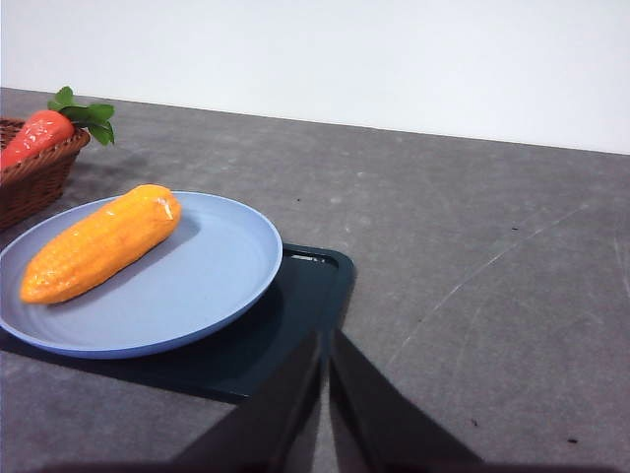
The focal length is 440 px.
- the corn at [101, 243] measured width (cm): 4.6
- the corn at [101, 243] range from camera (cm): 31.3
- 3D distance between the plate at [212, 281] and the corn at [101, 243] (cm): 8.1
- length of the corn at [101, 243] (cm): 13.1
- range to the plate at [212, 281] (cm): 34.2
